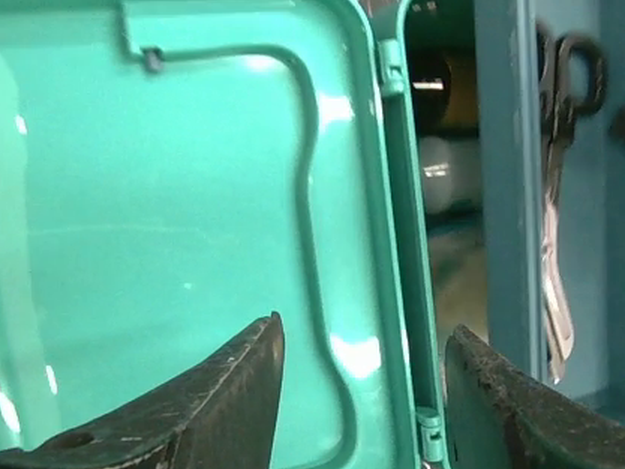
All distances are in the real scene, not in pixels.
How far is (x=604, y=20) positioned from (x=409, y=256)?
0.132 metres

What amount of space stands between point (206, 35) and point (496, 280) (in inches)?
5.58

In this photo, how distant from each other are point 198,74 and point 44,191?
70 mm

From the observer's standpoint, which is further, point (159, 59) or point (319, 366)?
point (319, 366)

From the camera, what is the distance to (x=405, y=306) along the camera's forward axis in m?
0.240

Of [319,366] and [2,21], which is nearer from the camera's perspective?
[2,21]

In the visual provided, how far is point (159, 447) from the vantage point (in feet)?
0.238

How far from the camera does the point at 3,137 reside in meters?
0.214

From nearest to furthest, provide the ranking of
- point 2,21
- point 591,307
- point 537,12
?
1. point 2,21
2. point 537,12
3. point 591,307

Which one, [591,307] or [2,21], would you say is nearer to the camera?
[2,21]

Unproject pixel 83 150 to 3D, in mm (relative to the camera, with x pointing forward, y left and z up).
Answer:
(221, 82, 30)

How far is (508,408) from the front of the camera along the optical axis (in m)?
0.086

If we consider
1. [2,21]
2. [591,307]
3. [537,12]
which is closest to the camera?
[2,21]

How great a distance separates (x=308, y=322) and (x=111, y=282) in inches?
3.04

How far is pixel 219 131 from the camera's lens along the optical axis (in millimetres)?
232

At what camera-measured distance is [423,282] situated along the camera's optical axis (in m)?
0.231

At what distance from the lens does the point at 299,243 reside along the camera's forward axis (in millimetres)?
241

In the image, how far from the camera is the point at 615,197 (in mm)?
251

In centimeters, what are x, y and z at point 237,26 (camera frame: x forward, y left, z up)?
(22.4, 2.7, 7.7)

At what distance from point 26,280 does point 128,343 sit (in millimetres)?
42

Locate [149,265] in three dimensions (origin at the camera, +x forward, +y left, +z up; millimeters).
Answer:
(230, 62, -12)

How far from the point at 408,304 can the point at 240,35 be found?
0.123 meters

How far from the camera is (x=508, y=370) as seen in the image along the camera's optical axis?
104 millimetres
